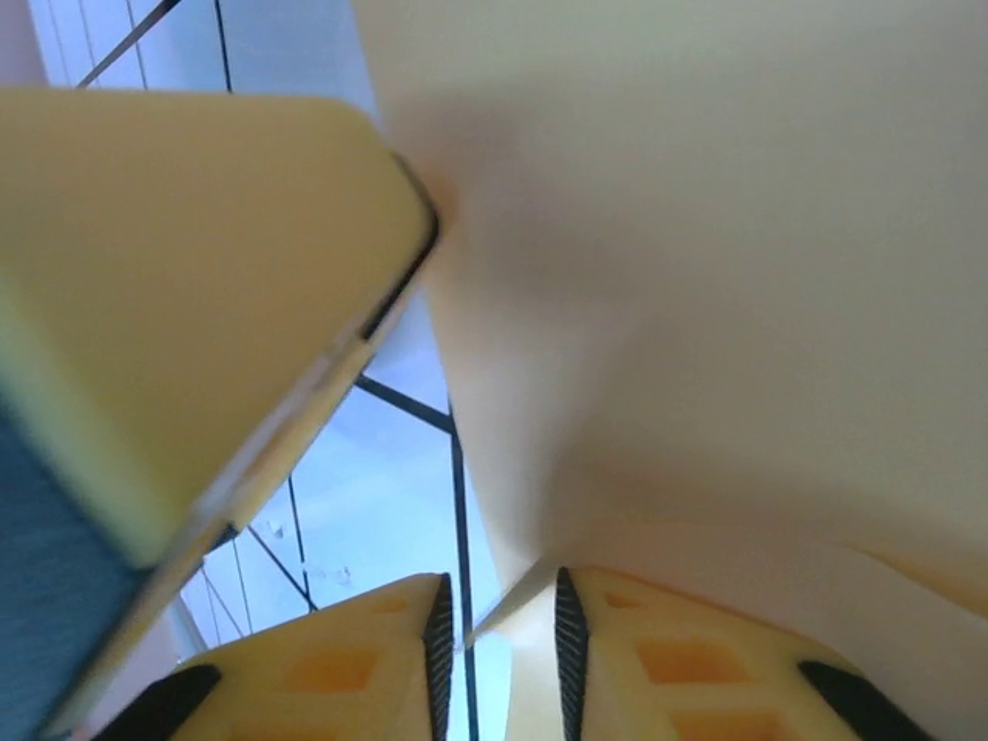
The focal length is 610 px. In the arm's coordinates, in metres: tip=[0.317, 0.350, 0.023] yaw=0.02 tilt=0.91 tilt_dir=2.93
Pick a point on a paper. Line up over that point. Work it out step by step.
Paper: pixel (710, 278)
Going straight down, the gripper lands at: (564, 571)
Gap right in the image ≈ 0.024 m
Gap up in the image ≈ 0.051 m
Image right, in the arm's axes = (cos(yaw), sin(yaw)) = (cos(0.02), sin(0.02)) = (1.000, 0.020)
Image up, in the arm's axes = (-sin(yaw), cos(yaw)) = (-0.020, 1.000)
Move = gap right × image right + gap up × image up = 0.024 × (1.000, 0.020) + 0.051 × (-0.020, 1.000) = (0.023, 0.051) m
Goal = tip + move = (0.317, 0.350) + (0.023, 0.051) = (0.340, 0.401) m
Length of the move = √(0.023² + 0.051²) = 0.056 m
Lined up before the move (within 0.02 m)? 0.056 ≥ 0.02, so no
